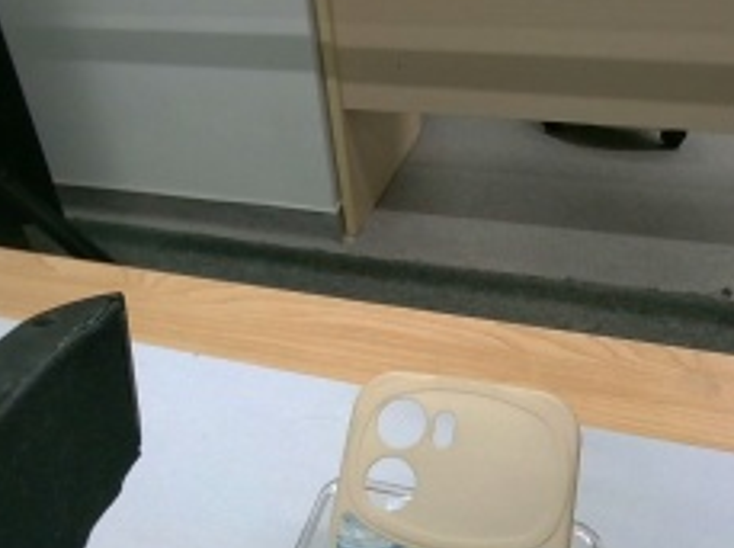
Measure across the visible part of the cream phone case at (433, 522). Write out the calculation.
Actual size ≈ 7.9 cm
Endpoints: (333, 514), (570, 534)
Apparent size = √((570 − 333)² + (534 − 514)²) = 238 px
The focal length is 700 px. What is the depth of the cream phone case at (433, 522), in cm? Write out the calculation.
Distance from the camera = focal length × actual size ÷ apparent size = 700 × 7.9 ÷ 238 = 23.2 cm
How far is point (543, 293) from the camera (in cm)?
147.3
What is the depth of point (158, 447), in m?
0.37
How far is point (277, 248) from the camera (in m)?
1.69
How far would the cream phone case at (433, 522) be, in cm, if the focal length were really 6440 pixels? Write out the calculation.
Distance from the camera = focal length × actual size ÷ apparent size = 6440 × 7.9 ÷ 238 = 213.8 cm
